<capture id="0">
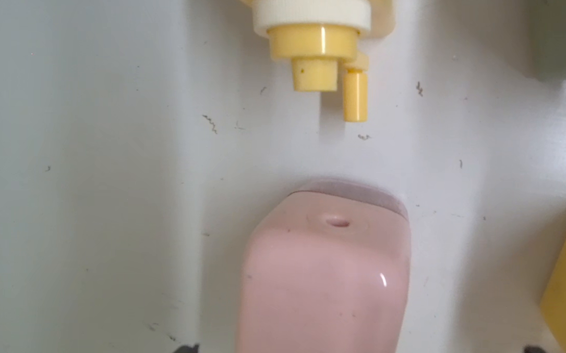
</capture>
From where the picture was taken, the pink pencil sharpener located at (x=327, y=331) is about 107 millimetres away.
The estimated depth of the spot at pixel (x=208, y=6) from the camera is 179 millimetres.
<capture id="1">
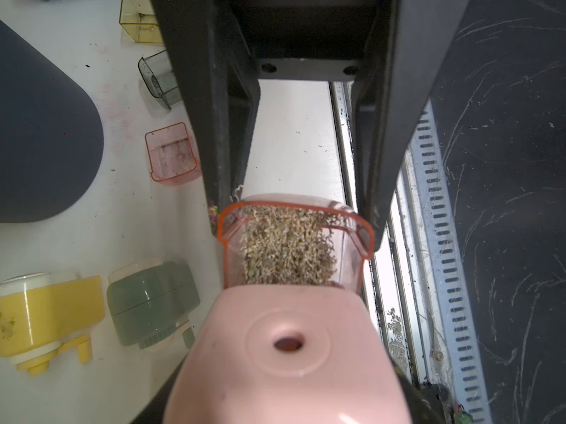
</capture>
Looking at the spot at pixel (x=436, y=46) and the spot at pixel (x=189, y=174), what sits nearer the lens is the spot at pixel (x=436, y=46).
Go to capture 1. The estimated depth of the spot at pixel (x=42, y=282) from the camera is 232 millimetres.
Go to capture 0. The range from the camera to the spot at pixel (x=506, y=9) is 132 millimetres.
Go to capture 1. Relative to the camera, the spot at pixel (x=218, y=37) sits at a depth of 74 millimetres.
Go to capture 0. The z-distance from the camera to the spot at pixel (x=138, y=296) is 228 millimetres.
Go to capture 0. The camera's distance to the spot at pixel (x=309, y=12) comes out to 93 millimetres.
